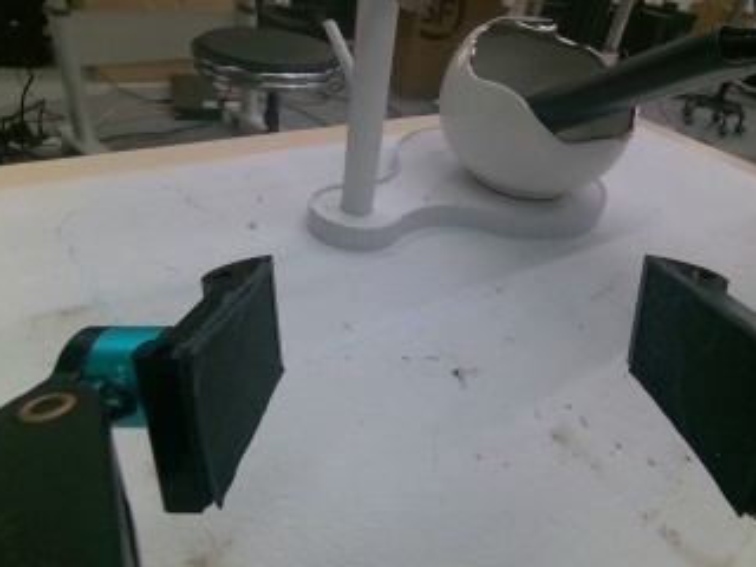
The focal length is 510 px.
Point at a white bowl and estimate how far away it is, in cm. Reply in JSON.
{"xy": [530, 161], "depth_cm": 32.6}
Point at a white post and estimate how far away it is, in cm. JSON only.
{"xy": [367, 159], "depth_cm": 29.6}
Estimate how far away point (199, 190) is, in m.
0.334
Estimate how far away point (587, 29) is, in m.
2.621
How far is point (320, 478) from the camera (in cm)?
18.4
